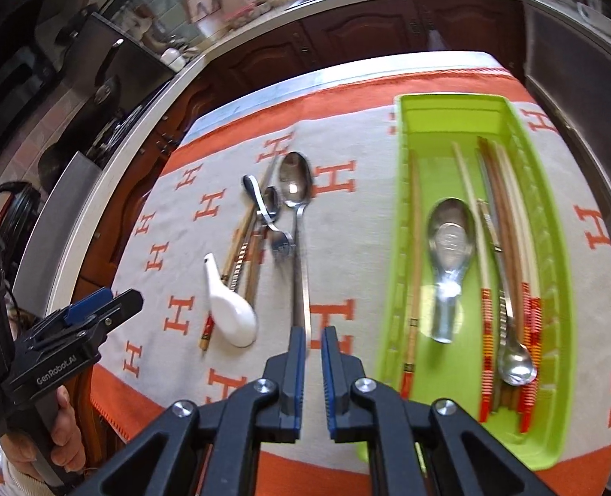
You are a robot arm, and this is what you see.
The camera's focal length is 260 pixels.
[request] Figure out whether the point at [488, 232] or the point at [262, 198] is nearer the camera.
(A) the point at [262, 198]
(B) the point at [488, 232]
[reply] (B)
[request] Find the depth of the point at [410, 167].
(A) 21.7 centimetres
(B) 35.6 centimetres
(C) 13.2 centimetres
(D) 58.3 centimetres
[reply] (A)
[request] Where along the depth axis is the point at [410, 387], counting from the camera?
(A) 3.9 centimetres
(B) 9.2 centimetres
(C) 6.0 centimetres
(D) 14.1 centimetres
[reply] (D)
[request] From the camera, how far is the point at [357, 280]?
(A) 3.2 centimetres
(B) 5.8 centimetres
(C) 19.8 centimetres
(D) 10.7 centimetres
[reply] (C)
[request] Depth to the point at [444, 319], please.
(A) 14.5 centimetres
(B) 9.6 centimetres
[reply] (A)
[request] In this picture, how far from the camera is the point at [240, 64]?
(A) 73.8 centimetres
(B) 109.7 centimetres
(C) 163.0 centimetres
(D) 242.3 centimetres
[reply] (A)
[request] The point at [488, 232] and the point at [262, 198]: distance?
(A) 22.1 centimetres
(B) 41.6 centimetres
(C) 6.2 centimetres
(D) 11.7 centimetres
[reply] (A)
